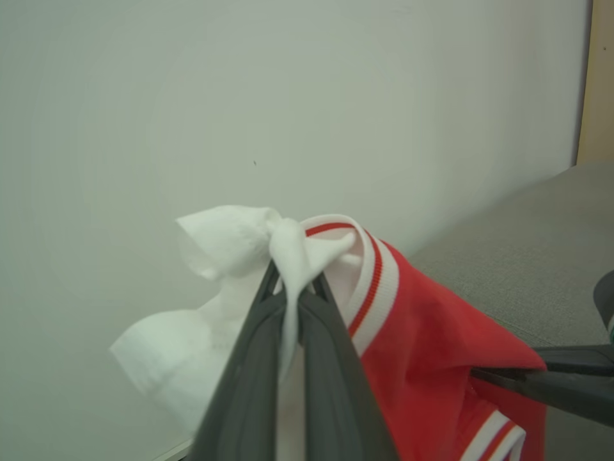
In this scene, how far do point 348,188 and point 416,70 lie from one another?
33.3 centimetres

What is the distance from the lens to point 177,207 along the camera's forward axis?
52.1 cm

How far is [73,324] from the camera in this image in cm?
46.2

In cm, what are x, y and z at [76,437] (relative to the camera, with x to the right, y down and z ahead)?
(-40.6, 36.5, 48.8)

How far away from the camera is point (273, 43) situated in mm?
556

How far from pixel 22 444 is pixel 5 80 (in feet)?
1.837

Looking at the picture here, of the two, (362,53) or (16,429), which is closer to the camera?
(16,429)

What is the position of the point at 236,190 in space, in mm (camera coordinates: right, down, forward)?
(-130, -74, 577)

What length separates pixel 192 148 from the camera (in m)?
0.519

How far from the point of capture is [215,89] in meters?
0.519

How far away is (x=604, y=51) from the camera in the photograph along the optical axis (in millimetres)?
1119

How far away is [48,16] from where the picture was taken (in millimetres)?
377

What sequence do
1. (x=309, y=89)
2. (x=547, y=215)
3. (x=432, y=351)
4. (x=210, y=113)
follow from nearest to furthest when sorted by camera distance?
(x=432, y=351) → (x=210, y=113) → (x=309, y=89) → (x=547, y=215)

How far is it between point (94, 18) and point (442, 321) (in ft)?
1.817

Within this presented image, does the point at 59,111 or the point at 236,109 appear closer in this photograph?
the point at 59,111

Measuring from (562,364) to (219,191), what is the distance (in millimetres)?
510

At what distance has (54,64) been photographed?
0.392 meters

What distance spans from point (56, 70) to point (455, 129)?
903 mm

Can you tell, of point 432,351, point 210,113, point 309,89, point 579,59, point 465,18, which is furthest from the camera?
point 579,59

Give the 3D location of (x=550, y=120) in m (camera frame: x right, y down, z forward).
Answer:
(0.927, -0.418, 1.205)

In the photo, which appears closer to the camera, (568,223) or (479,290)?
(479,290)

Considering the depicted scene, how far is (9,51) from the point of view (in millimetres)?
363

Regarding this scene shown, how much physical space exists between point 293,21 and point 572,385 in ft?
2.086
